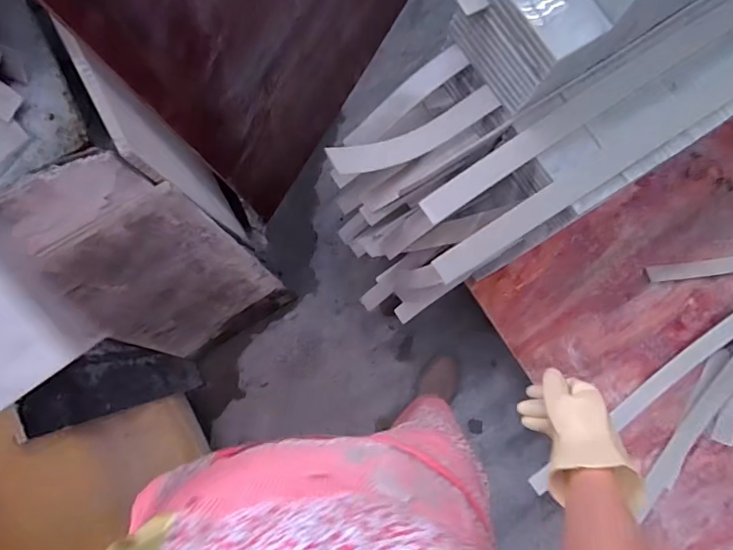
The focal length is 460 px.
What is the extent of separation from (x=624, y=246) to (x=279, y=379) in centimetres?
85.8

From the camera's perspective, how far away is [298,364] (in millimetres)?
1163

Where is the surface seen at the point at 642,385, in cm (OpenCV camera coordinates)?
(59.1, 23.7, 99.6)

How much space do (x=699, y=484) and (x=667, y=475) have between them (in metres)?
0.10

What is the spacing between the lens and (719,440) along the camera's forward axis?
987 millimetres

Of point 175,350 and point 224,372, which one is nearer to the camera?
point 175,350

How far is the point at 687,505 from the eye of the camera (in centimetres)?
100.5

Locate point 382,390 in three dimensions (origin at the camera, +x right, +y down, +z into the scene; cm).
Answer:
(4.1, 29.3, 118.5)

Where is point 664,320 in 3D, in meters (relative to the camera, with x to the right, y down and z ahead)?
(0.654, 0.099, 1.020)

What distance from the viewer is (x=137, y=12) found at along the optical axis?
554mm

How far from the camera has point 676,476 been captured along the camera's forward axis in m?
0.97

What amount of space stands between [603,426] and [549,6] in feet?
1.51

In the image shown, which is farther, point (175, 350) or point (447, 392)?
point (447, 392)

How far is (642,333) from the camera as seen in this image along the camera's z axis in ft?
3.31

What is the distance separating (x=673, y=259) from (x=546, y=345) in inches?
13.74

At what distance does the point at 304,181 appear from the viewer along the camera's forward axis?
1.19 m

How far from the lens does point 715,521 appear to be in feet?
3.26

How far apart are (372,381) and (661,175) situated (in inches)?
32.52

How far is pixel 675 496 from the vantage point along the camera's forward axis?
96.4 cm

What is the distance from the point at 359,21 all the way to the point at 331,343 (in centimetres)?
77.8
